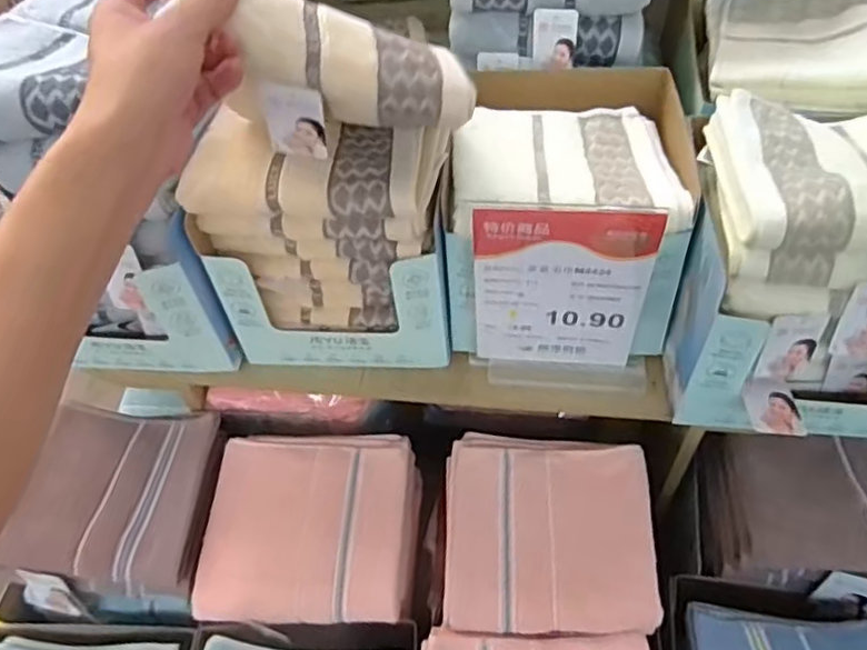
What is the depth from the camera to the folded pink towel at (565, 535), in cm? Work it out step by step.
Opposite edges: (445, 538), (654, 538)
Real size across the line of sight ≈ 18.7 cm
Apparent size = 654 - 445 = 209 px
Focal length ≈ 670 px
Depth = focal length × real size / apparent size = 670 × 18.7 / 209 = 59.9 cm
